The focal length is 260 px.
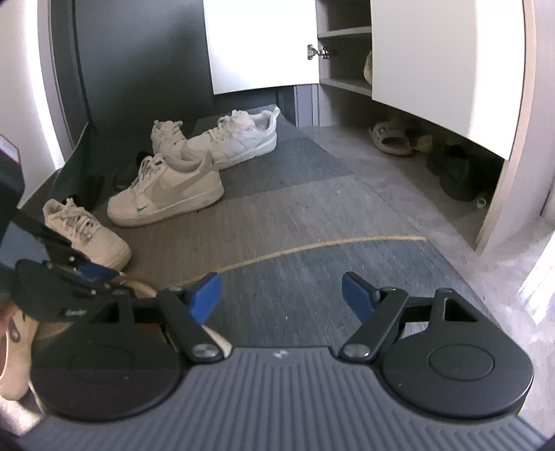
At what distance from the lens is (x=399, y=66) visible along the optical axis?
17.67 inches

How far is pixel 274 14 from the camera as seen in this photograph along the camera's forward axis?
70.1 centimetres

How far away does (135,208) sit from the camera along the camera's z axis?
476mm

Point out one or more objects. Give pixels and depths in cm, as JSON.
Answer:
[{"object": "white cupboard", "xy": [434, 62], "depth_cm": 35.6}]

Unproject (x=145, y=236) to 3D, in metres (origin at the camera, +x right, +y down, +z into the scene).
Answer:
(-0.277, 0.035, 0.466)

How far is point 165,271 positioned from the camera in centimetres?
38.6

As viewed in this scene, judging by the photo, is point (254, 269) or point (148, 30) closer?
point (254, 269)

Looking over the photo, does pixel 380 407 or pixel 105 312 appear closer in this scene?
pixel 380 407

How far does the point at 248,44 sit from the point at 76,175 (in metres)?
0.829

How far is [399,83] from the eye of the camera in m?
0.469

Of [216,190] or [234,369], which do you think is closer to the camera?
[234,369]

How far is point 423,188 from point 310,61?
61.9 cm

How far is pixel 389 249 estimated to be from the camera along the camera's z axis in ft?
1.310

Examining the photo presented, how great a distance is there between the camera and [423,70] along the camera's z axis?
392mm

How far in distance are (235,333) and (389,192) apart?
444 millimetres

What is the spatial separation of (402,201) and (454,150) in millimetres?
238

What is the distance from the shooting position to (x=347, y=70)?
86.9cm

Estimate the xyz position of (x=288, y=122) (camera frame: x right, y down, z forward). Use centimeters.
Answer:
(1.8, -39.6, 102.2)
